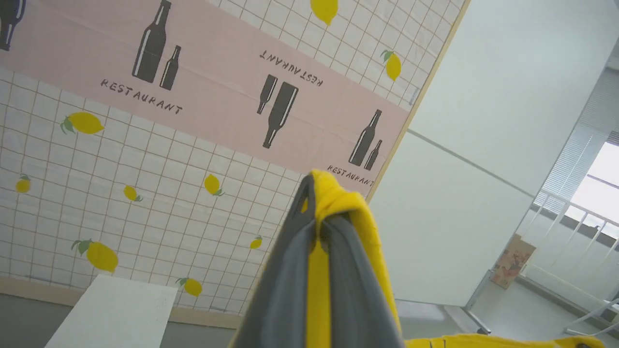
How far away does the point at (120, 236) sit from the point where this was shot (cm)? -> Somewhere near 62.1 cm.
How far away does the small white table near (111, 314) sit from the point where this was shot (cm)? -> Somewhere near 55.9 cm.
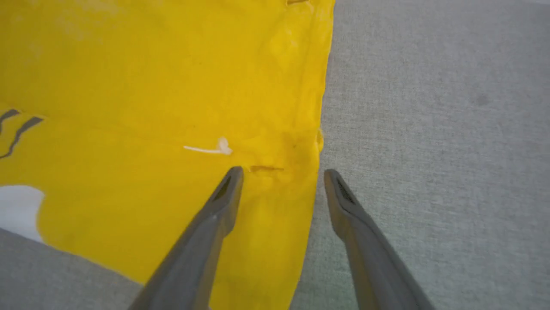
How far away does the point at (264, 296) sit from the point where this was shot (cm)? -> Somewhere near 10.2 cm.
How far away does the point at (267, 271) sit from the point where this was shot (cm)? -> Somewhere near 10.5 cm.
